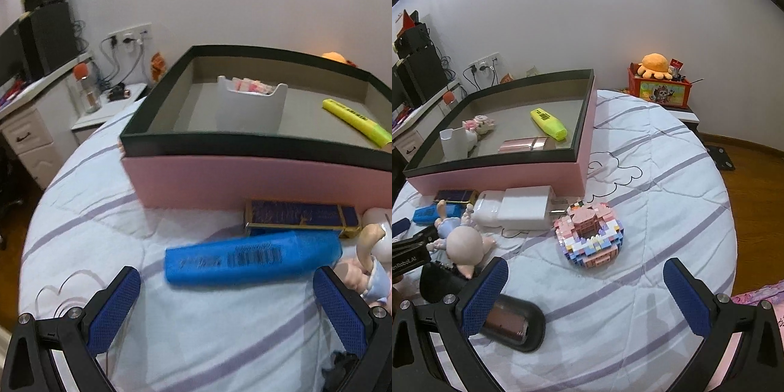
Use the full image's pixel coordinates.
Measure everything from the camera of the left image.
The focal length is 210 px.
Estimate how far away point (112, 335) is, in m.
0.07
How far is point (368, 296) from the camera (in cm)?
8.1
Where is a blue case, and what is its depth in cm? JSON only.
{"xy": [252, 258], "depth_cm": 10.7}
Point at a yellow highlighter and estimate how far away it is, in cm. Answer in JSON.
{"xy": [359, 121], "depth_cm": 19.1}
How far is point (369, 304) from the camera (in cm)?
8.2
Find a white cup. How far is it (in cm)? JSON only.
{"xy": [250, 109], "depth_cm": 13.8}
